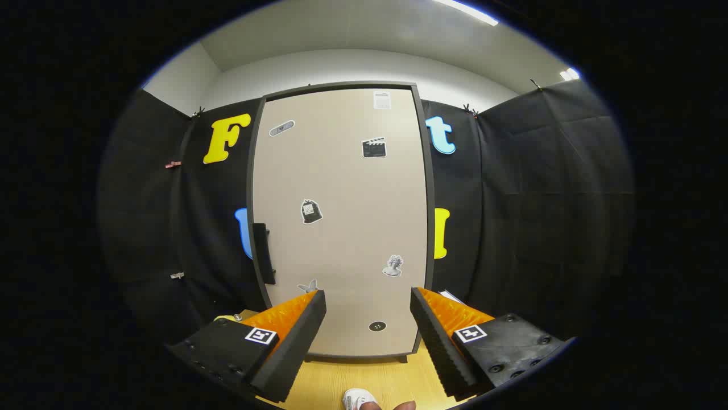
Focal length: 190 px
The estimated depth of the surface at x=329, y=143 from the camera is 32.0 centimetres.
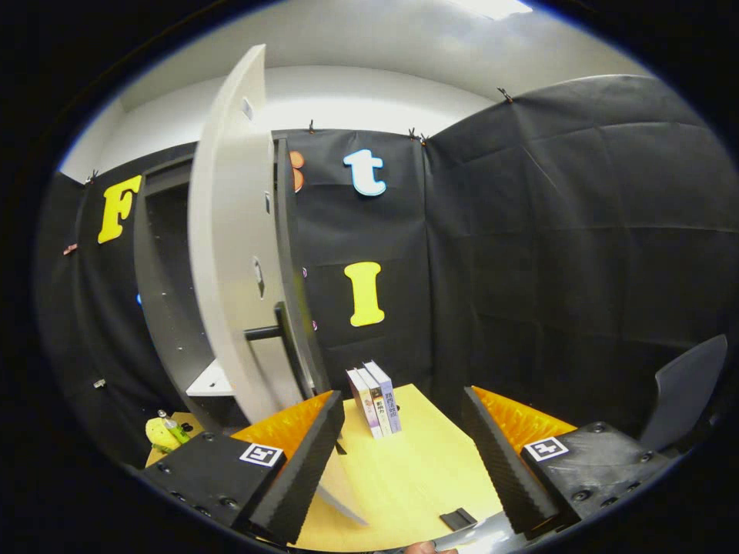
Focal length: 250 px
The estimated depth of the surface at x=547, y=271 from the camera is 59.9 centimetres.
